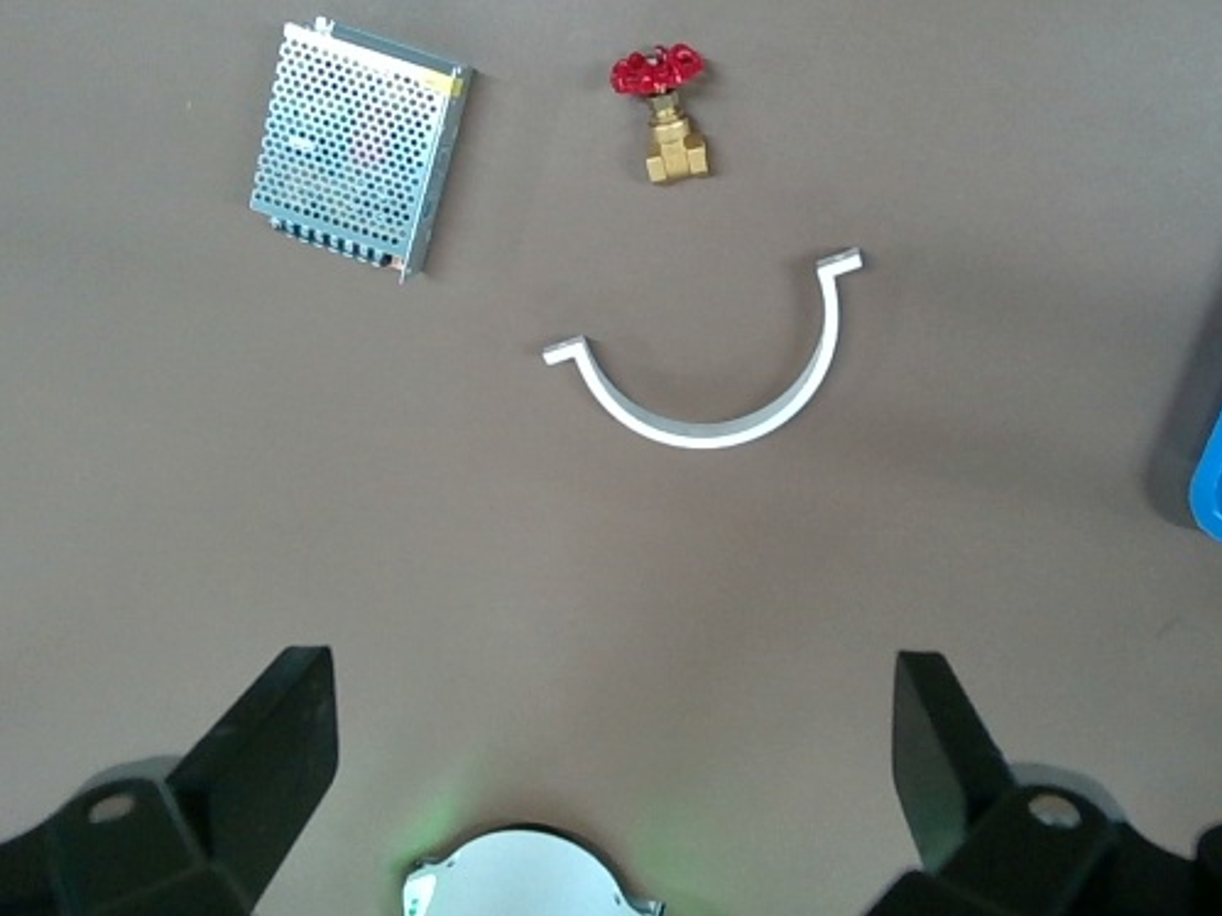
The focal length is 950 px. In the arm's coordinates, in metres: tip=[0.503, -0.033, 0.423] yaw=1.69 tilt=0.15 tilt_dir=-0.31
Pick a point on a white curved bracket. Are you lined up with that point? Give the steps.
White curved bracket: at (674, 432)
Spot straight below the gripper: (701, 288)
Gap right in the picture ≈ -0.018 m
Gap up in the picture ≈ -0.088 m
Picture right, in the arm's axes = (cos(yaw), sin(yaw)) = (cos(1.69), sin(1.69)) = (-0.119, 0.993)
Picture up, in the arm's axes = (-sin(yaw), cos(yaw)) = (-0.993, -0.119)
Move = gap right * picture right + gap up * picture up = -0.018 * (-0.119, 0.993) + (-0.088) * (-0.993, -0.119) = (0.090, -0.007) m
New position = tip + move = (0.503, -0.033) + (0.090, -0.007) = (0.593, -0.040) m
Length of the move = sqrt(0.090^2 + (-0.007)^2) = 0.090 m
Lined up (within 0.02 m)? 0.090 >= 0.02, so no
